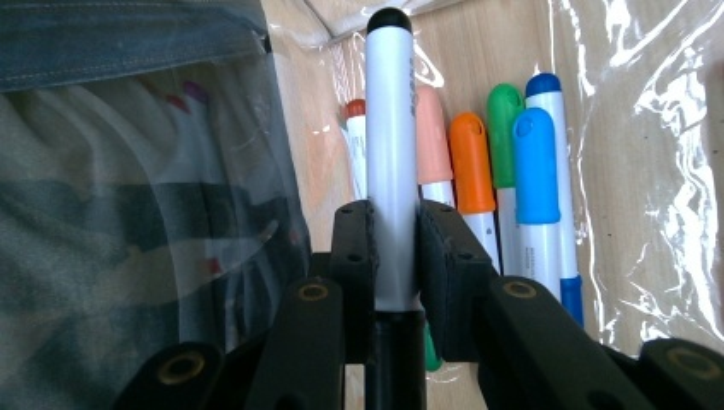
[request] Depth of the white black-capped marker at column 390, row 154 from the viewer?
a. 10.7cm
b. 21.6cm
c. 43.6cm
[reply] a. 10.7cm
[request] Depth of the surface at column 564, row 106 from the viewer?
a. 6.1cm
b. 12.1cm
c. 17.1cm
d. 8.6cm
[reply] c. 17.1cm
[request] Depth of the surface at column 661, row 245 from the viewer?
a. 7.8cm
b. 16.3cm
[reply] b. 16.3cm
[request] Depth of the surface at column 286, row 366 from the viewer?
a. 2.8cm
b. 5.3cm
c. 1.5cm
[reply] b. 5.3cm
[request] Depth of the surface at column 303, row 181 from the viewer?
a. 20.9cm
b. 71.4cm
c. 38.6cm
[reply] a. 20.9cm
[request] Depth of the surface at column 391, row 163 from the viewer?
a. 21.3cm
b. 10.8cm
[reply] b. 10.8cm
